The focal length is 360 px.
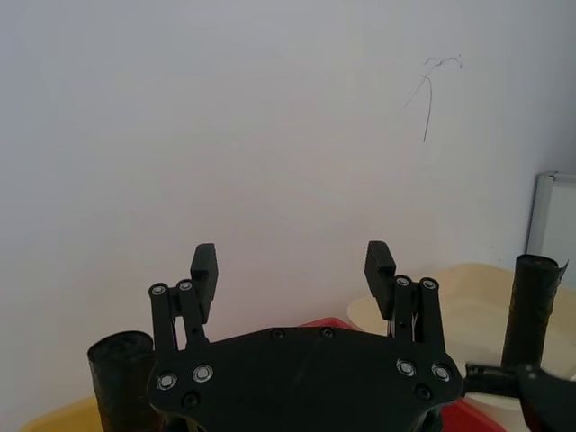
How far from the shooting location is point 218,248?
1.514 feet

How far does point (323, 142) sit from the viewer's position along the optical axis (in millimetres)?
518

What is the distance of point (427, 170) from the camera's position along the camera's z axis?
644mm

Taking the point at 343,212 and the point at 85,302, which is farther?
the point at 343,212

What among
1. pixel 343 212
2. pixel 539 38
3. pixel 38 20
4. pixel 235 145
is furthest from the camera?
pixel 539 38

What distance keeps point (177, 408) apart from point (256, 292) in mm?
415

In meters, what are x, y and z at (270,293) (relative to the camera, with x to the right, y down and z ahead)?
(-0.026, 0.107, 0.515)

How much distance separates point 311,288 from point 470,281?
323 millimetres

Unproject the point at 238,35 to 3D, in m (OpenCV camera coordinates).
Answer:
(-0.060, -0.223, 0.427)

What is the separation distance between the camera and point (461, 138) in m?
0.674

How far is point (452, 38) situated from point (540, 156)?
410 mm

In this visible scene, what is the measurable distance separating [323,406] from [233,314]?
0.417 meters

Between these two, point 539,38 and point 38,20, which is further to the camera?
point 539,38

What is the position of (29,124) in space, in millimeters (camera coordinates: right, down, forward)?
(-250, -92, 339)

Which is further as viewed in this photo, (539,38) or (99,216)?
(539,38)

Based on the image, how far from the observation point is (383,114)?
568mm

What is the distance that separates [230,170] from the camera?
0.452 meters

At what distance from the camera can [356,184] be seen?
0.565 m

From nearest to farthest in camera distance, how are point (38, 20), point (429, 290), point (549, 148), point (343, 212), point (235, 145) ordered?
point (429, 290) < point (38, 20) < point (235, 145) < point (343, 212) < point (549, 148)

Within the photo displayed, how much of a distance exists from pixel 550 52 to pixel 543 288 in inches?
24.68

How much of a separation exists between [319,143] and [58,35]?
1.076ft

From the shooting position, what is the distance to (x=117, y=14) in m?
0.359

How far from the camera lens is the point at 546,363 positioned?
495mm
